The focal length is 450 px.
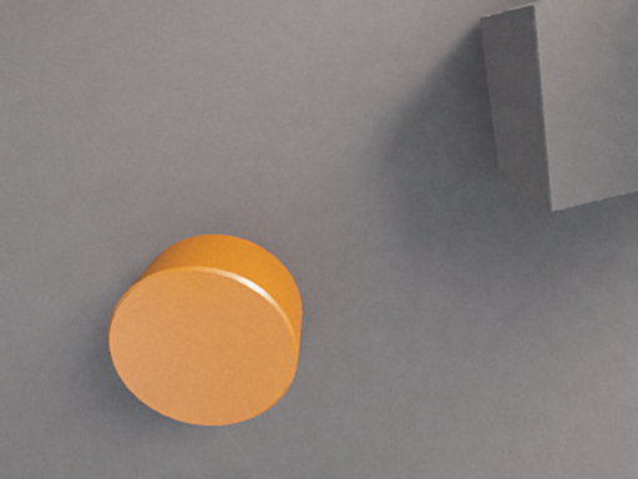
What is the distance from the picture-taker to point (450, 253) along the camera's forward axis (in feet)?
0.451

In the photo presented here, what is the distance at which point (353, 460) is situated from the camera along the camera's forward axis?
0.556ft

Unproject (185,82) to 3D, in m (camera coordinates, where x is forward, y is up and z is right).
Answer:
(0.120, 0.041, -0.036)

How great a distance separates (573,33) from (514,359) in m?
0.104

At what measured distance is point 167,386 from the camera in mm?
128

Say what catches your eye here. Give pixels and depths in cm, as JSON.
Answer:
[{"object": "block", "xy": [565, 99], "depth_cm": 9.0}, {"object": "cylinder", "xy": [208, 331], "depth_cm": 12.1}]

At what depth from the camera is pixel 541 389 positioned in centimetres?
15.6

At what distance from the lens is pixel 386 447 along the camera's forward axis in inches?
6.57

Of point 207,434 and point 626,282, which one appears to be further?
point 207,434

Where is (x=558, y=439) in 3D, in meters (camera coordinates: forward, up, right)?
(0.164, -0.072, 0.087)

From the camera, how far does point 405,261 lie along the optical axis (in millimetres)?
139

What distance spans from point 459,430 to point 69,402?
0.140m

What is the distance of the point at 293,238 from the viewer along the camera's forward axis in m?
0.137

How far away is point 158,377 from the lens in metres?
0.127

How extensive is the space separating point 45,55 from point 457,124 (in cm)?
11.0

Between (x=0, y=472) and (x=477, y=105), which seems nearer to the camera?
(x=477, y=105)

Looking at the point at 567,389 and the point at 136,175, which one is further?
the point at 567,389

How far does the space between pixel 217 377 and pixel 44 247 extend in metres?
0.067
